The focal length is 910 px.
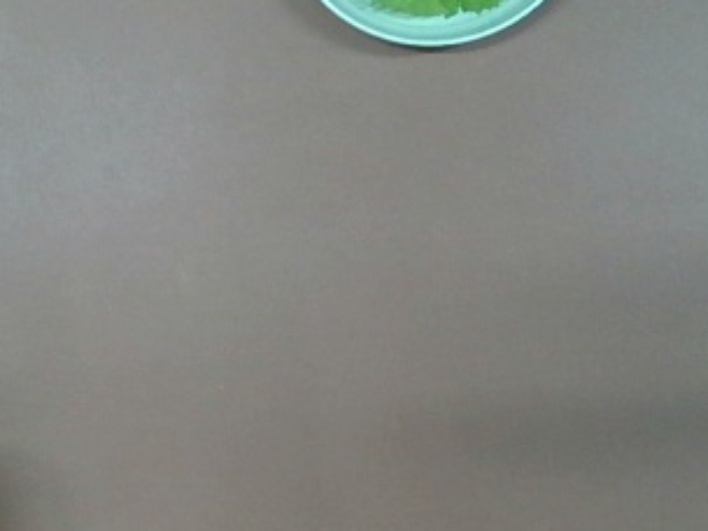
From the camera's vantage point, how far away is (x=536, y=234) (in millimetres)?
623

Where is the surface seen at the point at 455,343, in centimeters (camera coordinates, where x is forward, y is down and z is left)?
(62.7, 5.4, -6.8)

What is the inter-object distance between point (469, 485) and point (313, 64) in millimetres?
307

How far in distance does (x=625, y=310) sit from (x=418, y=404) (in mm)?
152

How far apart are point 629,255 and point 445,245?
12.2cm

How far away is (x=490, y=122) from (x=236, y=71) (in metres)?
0.171

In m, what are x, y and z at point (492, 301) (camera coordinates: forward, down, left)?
(0.625, 0.025, -0.092)

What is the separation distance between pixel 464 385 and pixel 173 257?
0.717 feet

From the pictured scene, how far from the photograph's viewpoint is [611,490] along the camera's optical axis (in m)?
0.638

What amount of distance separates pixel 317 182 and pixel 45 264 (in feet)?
0.647

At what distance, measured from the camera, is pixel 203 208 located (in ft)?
2.013

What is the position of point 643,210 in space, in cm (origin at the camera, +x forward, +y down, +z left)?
(62.5, -3.5, -18.9)

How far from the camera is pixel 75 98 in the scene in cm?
60.6

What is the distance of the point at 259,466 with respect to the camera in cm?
62.8

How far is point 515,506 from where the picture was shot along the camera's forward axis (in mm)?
637

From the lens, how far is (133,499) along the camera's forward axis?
0.627 metres

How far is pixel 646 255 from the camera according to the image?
2.057 ft

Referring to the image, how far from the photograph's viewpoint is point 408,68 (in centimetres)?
61.3
